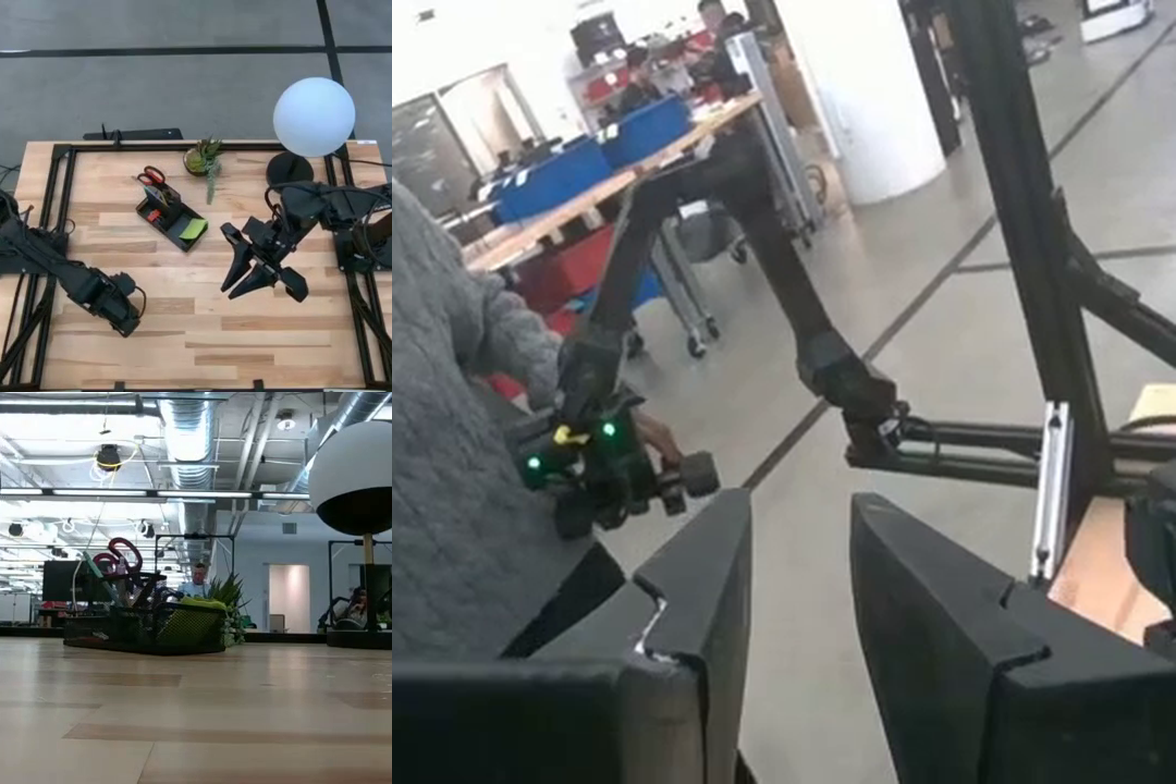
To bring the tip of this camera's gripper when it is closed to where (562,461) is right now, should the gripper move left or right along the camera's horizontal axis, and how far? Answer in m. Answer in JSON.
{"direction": "left", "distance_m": 0.195}

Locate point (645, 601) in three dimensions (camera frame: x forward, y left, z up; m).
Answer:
(0.068, 0.014, -0.021)

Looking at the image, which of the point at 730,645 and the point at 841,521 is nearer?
the point at 730,645

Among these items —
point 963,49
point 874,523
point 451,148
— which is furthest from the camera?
point 451,148

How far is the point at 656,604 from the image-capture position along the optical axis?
0.222 ft

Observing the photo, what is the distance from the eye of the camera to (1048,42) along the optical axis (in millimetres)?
5568

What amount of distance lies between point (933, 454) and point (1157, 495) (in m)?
0.484

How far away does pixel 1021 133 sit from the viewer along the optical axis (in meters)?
0.525

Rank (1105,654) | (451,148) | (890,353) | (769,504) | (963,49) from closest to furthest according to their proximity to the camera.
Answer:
(1105,654)
(963,49)
(769,504)
(890,353)
(451,148)

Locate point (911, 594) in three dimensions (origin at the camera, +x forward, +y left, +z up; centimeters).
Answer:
(7.9, -1.4, -2.2)

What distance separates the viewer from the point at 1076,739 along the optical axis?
5.0 cm

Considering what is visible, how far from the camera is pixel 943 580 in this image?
0.249 ft

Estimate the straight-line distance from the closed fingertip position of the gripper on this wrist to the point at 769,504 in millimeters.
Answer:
2238

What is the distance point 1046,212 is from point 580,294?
2.893 metres

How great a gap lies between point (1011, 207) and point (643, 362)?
3464mm

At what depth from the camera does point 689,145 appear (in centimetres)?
346.5

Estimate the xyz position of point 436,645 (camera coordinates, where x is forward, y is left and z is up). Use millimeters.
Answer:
(585, 300, -219)

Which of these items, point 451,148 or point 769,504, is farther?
point 451,148

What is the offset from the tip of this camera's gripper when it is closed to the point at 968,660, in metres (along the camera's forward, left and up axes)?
(-0.044, -0.014, -0.005)

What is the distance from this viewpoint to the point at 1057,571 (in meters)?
0.619

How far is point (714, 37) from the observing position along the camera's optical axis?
14.484ft

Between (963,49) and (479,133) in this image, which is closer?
(963,49)

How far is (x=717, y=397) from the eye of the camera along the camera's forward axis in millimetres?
3145

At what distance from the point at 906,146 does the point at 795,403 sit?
7.806ft

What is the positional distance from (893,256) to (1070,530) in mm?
3302

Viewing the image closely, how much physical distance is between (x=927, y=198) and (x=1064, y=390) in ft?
13.167

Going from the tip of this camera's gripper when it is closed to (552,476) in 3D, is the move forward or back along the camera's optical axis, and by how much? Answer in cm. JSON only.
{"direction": "forward", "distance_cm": 49.9}
